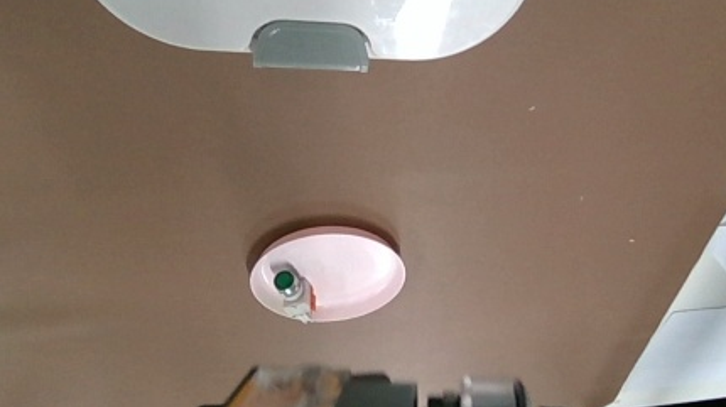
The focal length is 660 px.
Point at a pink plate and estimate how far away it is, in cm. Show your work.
Location: (353, 269)
Edge pixels: (252, 274), (404, 274)
Apparent span = 404 − 252 = 152 px
Actual span ≈ 17.8 cm
Depth = focal length × actual span ÷ apparent span = 660 × 17.8 ÷ 152 = 77.3 cm
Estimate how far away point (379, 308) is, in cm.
83.3
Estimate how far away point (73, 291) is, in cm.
75.5
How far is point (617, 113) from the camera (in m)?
0.65
